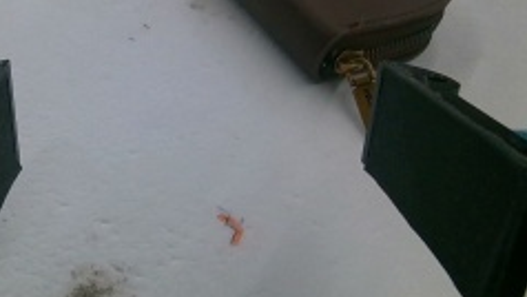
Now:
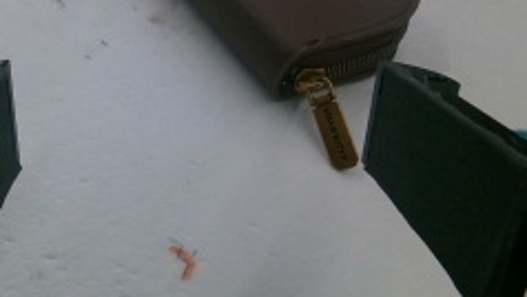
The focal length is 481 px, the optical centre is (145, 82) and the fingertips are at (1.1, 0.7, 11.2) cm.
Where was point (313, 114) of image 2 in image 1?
[352, 94]
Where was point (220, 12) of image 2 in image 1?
out of view
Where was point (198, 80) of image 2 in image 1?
[238, 62]
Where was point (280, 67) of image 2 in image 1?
[319, 50]
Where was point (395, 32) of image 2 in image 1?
[434, 17]
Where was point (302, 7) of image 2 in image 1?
out of view
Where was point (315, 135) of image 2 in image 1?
[355, 115]
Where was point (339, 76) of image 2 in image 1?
[378, 59]
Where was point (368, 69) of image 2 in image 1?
[407, 53]
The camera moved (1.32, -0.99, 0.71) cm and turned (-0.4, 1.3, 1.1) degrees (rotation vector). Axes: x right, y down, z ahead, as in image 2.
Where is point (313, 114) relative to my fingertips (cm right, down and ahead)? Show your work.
In image 1: (352, 94)
Lens distortion: small
Corrected for the turn = (352, 94) rotated by (0.4, -1.3, -1.1) degrees = (339, 87)
Shift in y = 87 - 114 = -27 px
Pixels from centre = 87 - 82 = 5 px
Depth = (focal length · move down - pixels from centre · move ahead) / shift = (481 · (-0.99) - 5 · 0.71) / (-27) = (-476.19 - 3.55) / (-27) = -479.74 / (-27) = 17.8 cm
Right of the camera = (x - centre x) · depth / focal length = (313 - 145) · 17.8 / 481 = 6.2 cm
Down from the camera = (y - centre y) · depth / focal length = (114 - 82) · 17.8 / 481 = 1.2 cm
From the fingertips = (right, down, depth) - fingertips = (6.2, 1.2, 17.8) - (1.1, 0.7, 11.2) = (5.1, 0.5, 6.6) cm
Between the fingers? no
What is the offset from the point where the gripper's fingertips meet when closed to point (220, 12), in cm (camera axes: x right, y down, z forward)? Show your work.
In image 1: out of view, so can't triangulate
Depth by eye ≈ 20.2 cm
Right of the camera = (x - centre x) · depth / focal length = (220 - 145) · 20.2 / 481 = 3.1 cm
Down from the camera = (y - centre y) · depth / focal length = (12 - 82) · 20.2 / 481 = -2.9 cm
From the fingertips = (right, down, depth) - fingertips = (3.1, -2.9, 20.2) - (1.1, 0.7, 11.2) = (2.0, -3.6, 9.0) cm
Between the fingers? no
